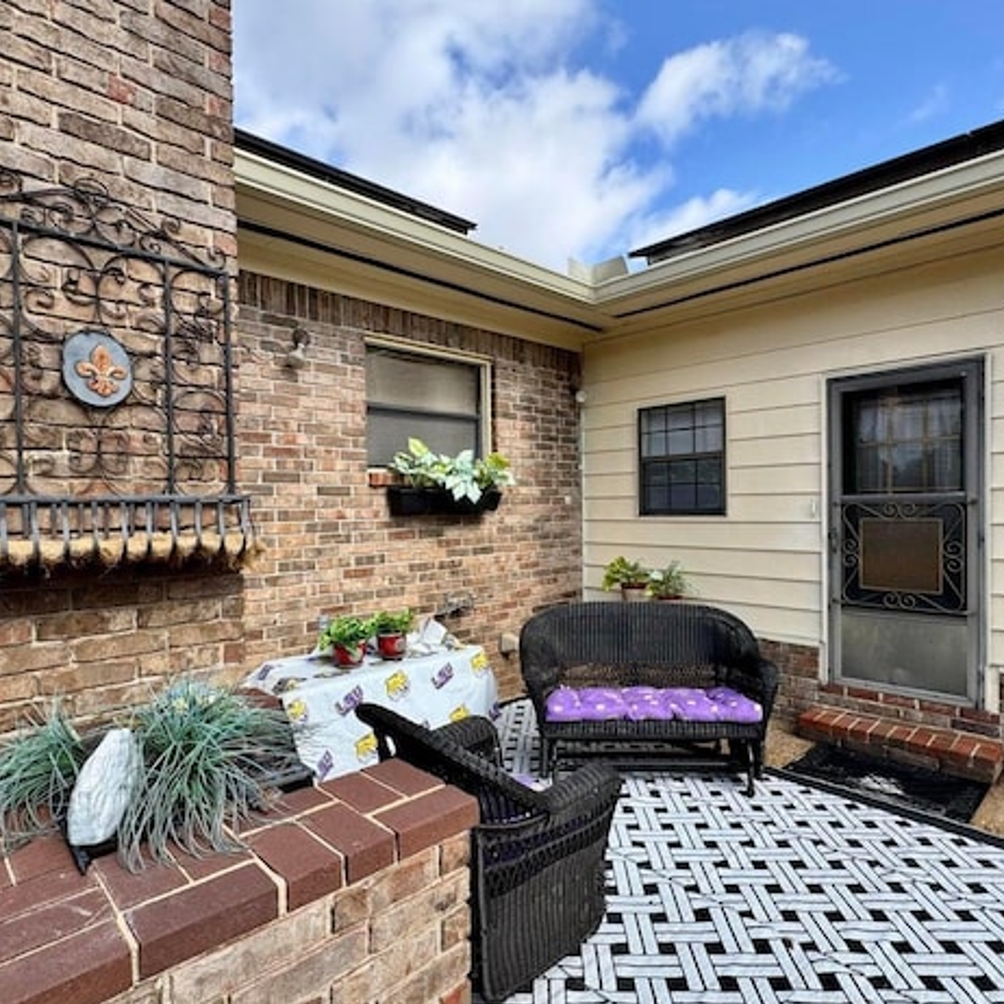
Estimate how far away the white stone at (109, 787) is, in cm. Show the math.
Edge pixels: (129, 727), (73, 847)
Real size ≈ 24.0 cm
Apparent size = √((129 − 73)² + (847 − 727)²) = 132 px
Focal length ≈ 620 px
Distance = focal length × real size / apparent size = 620 × 24.0 / 132 = 112.7 cm
